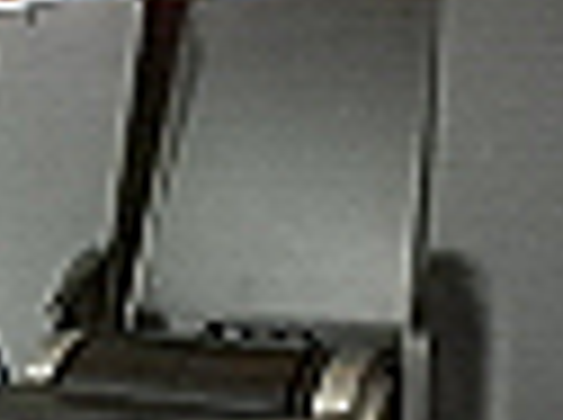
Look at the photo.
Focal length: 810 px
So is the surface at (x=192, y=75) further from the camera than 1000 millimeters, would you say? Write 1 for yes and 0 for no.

0

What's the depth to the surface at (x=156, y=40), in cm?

54.0 centimeters

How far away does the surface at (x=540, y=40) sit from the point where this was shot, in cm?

44.2 centimeters

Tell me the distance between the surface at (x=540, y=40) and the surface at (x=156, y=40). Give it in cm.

23.9 centimeters

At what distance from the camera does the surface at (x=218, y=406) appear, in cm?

33.7 centimeters

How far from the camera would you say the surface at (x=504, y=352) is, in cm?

40.4 centimeters

